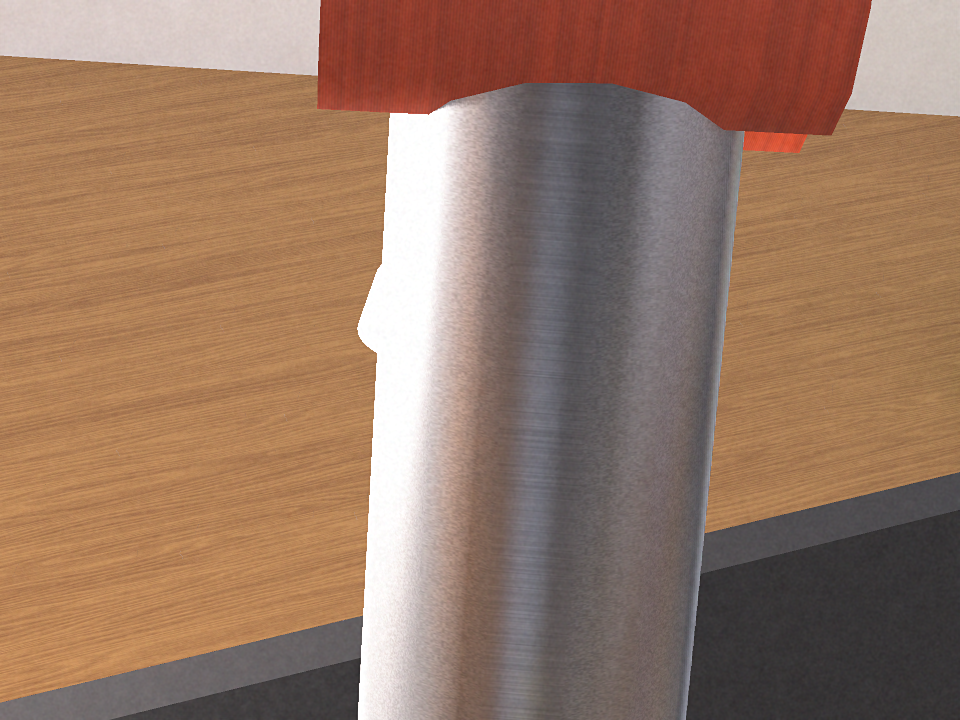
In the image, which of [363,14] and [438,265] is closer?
[363,14]

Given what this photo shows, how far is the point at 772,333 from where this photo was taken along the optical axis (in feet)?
9.713

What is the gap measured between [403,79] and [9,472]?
209.4 cm

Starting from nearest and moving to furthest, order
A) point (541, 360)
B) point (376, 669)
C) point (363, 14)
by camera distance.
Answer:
point (363, 14)
point (541, 360)
point (376, 669)

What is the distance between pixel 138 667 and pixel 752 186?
1124 mm

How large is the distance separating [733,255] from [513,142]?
8.178ft

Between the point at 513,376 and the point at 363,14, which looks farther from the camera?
the point at 513,376

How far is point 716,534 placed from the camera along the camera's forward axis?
969 millimetres

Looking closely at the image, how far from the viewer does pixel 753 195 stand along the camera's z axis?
321.3cm

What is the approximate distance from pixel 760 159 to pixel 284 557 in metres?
0.982

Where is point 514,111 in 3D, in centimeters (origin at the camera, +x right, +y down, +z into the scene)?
(0.8, -5.6, 61.5)

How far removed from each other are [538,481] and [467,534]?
0.91 inches

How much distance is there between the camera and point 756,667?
0.989 meters

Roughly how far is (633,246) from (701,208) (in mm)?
20

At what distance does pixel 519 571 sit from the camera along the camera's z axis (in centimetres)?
65.3

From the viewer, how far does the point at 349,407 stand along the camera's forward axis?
9.142 ft

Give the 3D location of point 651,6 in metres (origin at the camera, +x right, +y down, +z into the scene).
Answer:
(0.037, -0.076, 0.594)

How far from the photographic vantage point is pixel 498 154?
620 mm

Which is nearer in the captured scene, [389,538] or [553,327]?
[553,327]

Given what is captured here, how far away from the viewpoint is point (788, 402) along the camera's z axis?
9.348ft

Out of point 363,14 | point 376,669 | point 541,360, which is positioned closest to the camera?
point 363,14

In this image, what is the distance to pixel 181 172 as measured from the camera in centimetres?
316.6

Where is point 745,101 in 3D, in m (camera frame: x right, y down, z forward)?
(0.060, -0.058, 0.618)
